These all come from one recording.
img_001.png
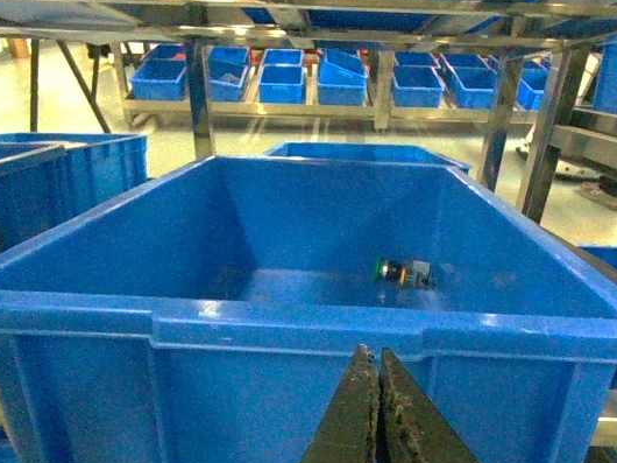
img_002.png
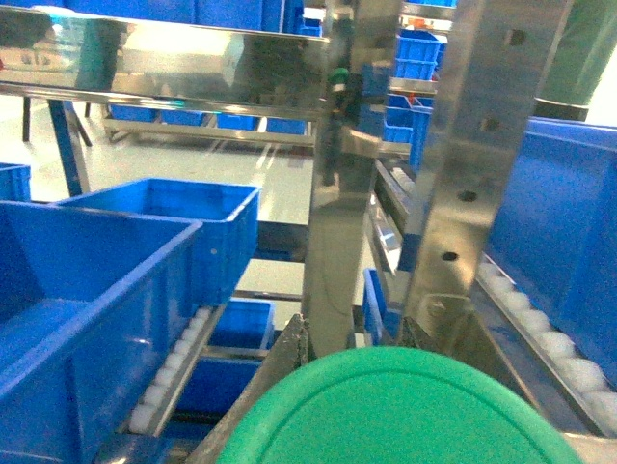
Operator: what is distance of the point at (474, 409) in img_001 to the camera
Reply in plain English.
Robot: Estimated at 0.224 m.
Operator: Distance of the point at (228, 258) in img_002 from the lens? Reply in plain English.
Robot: Looks like 0.714 m.
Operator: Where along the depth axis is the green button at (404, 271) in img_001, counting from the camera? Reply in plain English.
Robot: About 0.655 m.
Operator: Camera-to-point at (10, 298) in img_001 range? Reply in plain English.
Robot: Roughly 0.227 m.
